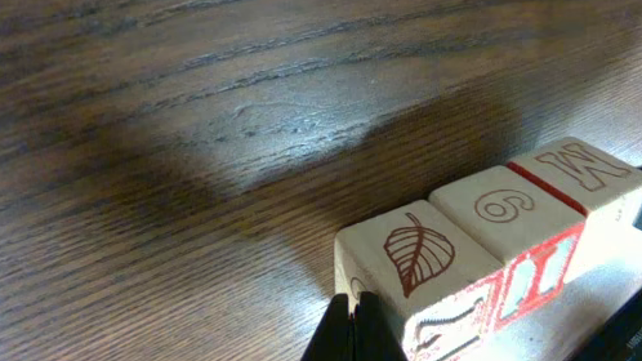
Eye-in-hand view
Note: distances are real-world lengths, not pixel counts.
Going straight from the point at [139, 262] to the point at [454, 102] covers 3.2 inches.
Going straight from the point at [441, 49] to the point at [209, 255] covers 2.7 inches.
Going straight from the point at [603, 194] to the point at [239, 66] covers 4.0 inches.
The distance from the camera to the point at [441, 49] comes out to 3.8 inches.
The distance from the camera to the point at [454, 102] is 4.2 inches.
